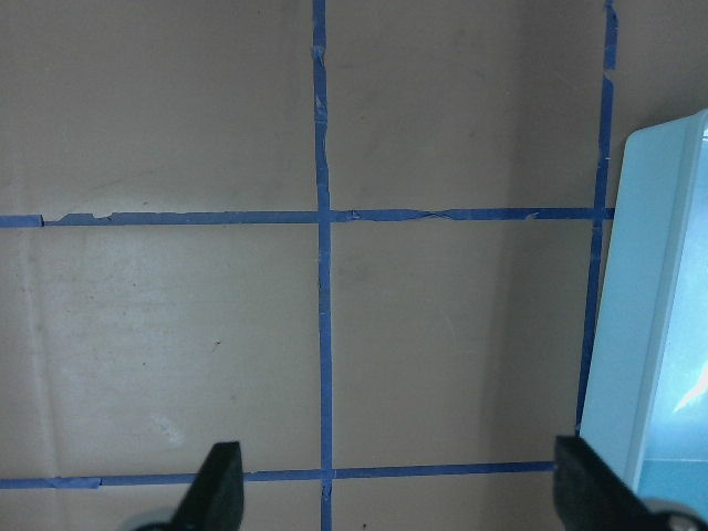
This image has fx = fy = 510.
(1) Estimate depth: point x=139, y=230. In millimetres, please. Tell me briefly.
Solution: About 427 mm from the camera.
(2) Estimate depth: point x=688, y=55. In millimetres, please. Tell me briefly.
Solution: About 425 mm from the camera.
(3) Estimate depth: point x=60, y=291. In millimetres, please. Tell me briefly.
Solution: About 433 mm from the camera.
